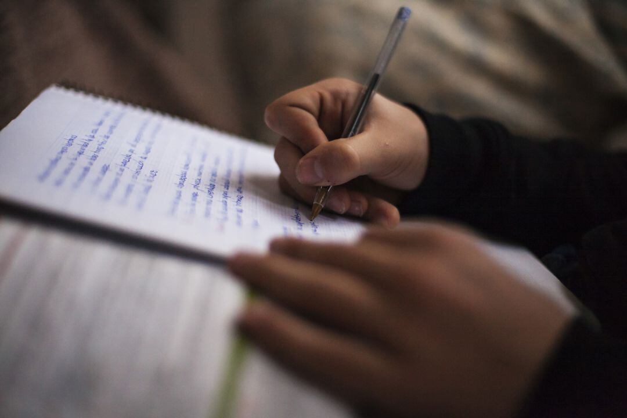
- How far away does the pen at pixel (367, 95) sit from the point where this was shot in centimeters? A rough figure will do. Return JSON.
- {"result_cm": 33}
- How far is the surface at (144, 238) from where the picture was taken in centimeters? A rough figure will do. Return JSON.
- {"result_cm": 23}
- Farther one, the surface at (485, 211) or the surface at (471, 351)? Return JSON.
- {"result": "surface at (485, 211)"}
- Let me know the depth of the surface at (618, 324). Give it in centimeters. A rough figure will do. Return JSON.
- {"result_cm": 29}
